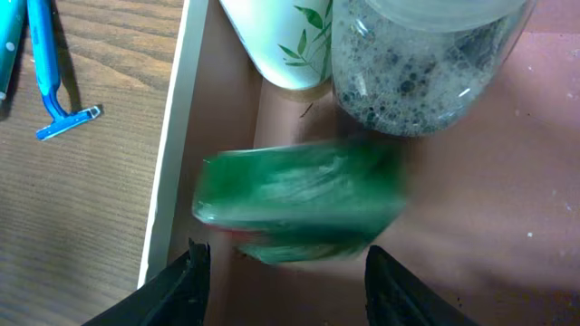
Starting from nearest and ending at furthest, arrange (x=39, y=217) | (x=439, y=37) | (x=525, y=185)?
(x=439, y=37) < (x=525, y=185) < (x=39, y=217)

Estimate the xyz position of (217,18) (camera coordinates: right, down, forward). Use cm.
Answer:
(-2.5, -5.2, 10.6)

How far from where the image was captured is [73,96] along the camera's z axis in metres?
0.205

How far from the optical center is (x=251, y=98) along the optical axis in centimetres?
16.2

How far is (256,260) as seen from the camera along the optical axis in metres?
0.170

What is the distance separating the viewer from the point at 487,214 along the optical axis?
0.153 meters

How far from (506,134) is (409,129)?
115 millimetres

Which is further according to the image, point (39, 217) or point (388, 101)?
point (39, 217)

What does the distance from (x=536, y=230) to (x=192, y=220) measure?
0.168 metres

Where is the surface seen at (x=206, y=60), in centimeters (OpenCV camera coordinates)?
(-2.9, -3.6, 10.3)

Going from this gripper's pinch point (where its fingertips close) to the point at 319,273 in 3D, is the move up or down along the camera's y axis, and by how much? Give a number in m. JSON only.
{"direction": "down", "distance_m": 0.028}

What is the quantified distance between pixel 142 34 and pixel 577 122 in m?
0.265

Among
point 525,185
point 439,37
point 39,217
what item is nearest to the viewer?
point 439,37

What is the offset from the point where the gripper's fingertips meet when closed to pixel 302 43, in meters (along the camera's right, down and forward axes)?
(0.005, -0.076, 0.006)

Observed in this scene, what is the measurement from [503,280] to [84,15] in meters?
0.314

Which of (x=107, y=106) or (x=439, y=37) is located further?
(x=107, y=106)

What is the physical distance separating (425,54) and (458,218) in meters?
0.121

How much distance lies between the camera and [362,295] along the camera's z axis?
15.9 cm

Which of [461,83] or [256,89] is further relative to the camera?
[256,89]

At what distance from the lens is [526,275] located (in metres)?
0.147

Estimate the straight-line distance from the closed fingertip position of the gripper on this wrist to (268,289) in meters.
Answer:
0.082

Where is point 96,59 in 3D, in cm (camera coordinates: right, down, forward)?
(-13.5, -7.2, 20.6)

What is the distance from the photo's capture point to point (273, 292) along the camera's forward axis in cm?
16.6

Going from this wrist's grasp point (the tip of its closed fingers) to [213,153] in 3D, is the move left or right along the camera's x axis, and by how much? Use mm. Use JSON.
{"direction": "left", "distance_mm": 30}

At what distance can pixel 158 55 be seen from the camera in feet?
0.651

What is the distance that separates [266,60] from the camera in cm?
11.8

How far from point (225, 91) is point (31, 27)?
0.182 meters
